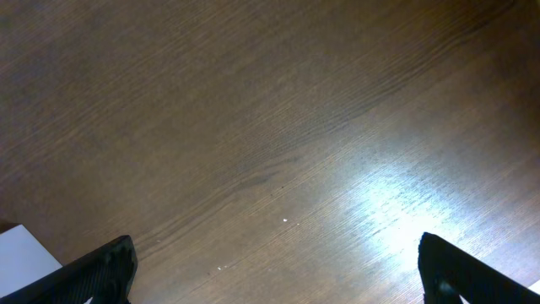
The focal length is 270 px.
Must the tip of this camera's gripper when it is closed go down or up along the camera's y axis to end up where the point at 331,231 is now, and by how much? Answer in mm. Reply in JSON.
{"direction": "down", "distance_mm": 75}

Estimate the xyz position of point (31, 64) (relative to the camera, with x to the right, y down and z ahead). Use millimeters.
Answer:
(-267, -98, 307)

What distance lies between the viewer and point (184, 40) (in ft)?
1.049

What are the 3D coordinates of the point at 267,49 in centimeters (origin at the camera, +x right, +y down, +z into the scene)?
(0.0, -12.3, 33.1)

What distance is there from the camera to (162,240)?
1.145 ft

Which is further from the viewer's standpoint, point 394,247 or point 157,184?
point 394,247

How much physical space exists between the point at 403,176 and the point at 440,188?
0.060m

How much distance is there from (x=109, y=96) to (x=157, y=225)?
16.6cm

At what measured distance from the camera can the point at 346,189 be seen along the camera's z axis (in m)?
0.366

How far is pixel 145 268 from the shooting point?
352mm

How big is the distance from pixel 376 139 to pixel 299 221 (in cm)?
14.9

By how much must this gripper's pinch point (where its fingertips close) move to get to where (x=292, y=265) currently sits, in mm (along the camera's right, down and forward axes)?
(34, 121, 278)

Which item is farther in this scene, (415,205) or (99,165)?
(415,205)

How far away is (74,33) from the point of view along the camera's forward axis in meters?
0.307

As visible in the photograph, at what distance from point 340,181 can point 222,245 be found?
0.581 ft

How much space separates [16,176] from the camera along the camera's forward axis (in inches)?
12.62

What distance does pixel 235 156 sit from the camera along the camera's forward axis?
34.4 centimetres

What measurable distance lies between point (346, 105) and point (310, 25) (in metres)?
0.108

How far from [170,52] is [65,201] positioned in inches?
8.70

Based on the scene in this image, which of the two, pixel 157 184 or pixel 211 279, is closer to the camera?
pixel 157 184

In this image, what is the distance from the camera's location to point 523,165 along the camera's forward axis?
0.389m

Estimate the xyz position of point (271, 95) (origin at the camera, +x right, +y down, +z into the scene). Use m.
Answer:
(0.005, -0.068, 0.338)

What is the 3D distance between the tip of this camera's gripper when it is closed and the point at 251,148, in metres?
0.254

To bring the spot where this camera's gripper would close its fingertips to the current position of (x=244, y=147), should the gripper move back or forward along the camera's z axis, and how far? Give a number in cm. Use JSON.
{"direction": "forward", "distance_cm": 24.9}

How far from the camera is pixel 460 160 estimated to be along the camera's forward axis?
377mm
